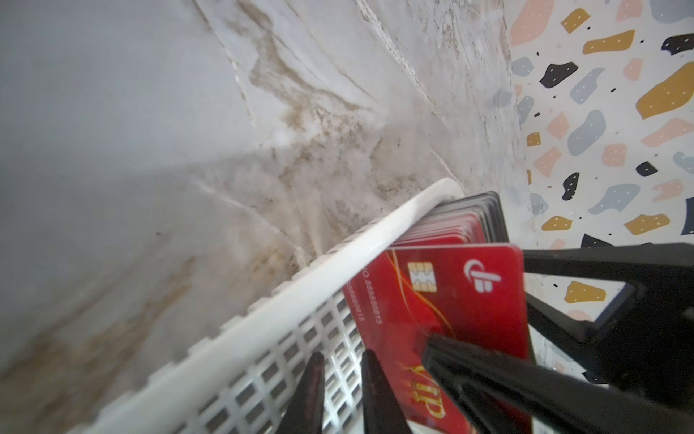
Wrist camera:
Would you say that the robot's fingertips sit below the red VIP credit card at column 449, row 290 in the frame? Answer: Yes.
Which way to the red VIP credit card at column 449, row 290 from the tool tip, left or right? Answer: Right.
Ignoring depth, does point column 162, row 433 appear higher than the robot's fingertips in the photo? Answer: No.
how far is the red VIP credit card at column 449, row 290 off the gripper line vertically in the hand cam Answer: Up by 35 mm.
